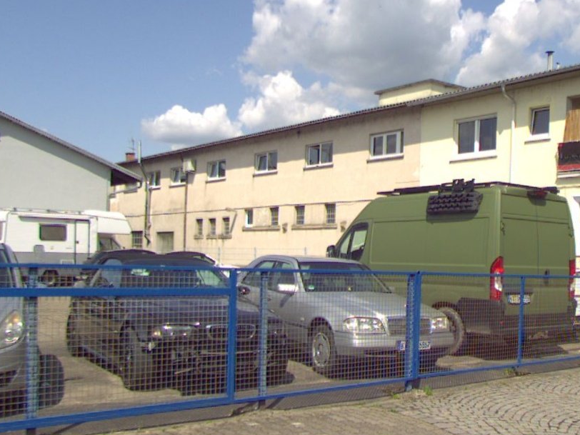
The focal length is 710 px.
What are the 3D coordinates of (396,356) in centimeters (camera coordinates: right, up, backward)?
(124, -155, -805)

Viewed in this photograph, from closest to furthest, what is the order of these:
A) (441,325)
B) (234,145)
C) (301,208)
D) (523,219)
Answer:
(441,325) < (523,219) < (301,208) < (234,145)

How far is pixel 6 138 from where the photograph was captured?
3312 centimetres

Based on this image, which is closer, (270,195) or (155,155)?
(270,195)

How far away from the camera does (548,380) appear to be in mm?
8335

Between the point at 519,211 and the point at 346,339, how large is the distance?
369 cm

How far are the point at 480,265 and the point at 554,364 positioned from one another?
1.70m

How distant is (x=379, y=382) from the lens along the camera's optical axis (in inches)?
283

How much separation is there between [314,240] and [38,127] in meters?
13.6

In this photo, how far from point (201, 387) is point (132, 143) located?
53707mm

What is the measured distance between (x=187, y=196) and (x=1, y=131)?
1099cm

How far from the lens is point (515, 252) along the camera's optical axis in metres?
10.1

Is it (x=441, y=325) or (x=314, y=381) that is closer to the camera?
(x=314, y=381)

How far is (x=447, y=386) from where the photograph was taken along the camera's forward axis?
25.6 feet

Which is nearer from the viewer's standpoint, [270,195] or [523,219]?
[523,219]

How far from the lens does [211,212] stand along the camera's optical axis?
38.9 m

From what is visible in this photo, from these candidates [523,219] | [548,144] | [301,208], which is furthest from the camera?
[301,208]

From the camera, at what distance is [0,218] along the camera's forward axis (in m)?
26.3

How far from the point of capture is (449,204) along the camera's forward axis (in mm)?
10746

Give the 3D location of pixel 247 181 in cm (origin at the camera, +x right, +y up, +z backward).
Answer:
(-207, 172, -3612)

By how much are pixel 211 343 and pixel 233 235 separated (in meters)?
29.8

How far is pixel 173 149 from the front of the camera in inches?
1621

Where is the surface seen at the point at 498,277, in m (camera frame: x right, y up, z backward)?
(2.98, -0.83, -9.92)
